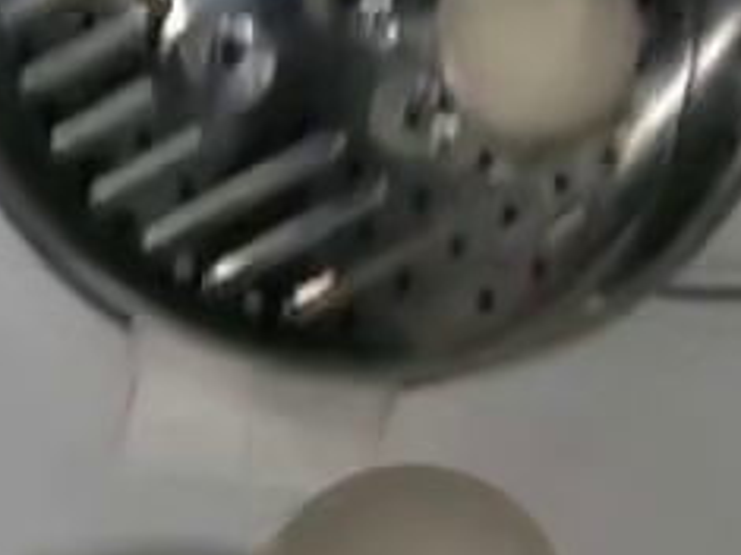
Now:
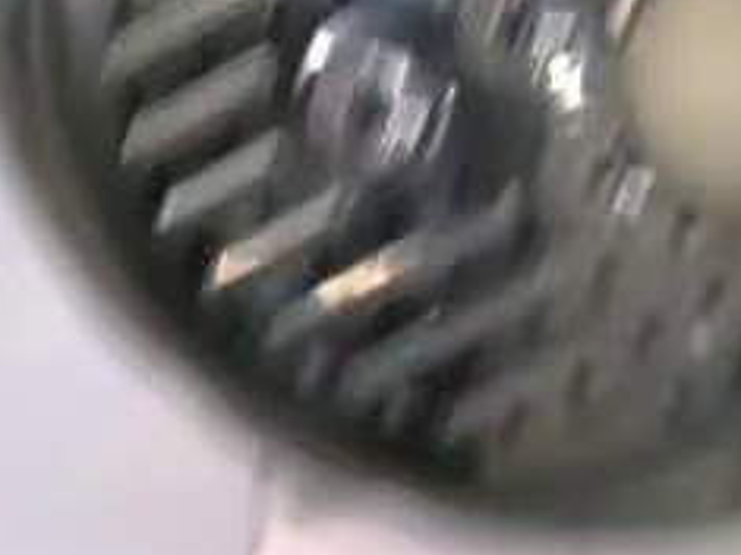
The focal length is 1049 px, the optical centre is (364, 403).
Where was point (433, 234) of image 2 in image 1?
[283, 157]
